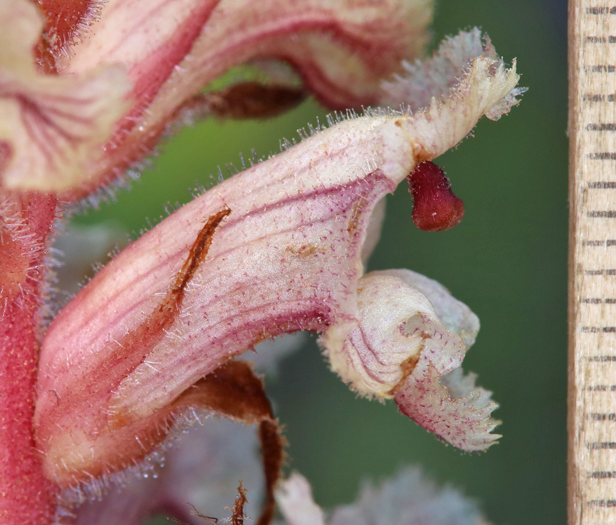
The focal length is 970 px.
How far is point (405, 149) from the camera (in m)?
0.032
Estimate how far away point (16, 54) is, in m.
0.028
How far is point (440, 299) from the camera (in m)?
0.037
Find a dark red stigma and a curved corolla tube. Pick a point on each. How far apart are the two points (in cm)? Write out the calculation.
Dark red stigma: pixel (433, 199), depth ≈ 3.4 cm
Curved corolla tube: pixel (264, 290), depth ≈ 3.3 cm
Gap across the image ≈ 0.7 cm
Depth gap = 3.4 - 3.3 = 0.1 cm
Total distance = √(gap across the image² + depth gap²) = √(0.7² + 0.1²) = 0.7 cm
